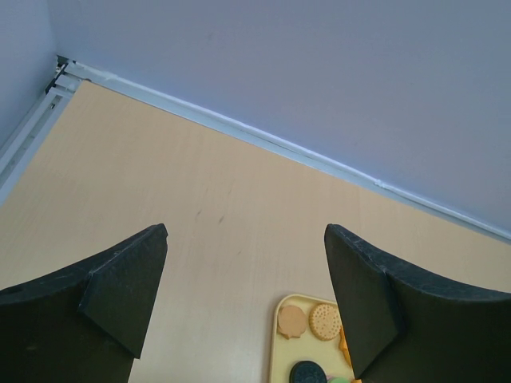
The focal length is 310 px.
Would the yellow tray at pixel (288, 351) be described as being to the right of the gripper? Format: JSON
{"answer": true}

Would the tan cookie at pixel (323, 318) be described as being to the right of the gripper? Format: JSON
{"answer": true}

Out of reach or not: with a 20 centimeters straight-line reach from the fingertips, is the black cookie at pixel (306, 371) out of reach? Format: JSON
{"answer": true}

